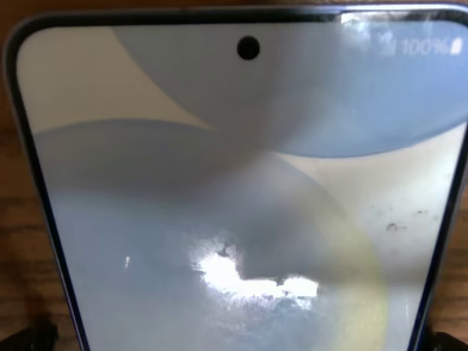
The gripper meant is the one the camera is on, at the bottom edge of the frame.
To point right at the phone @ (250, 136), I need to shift 3 mm right and 54 mm up.
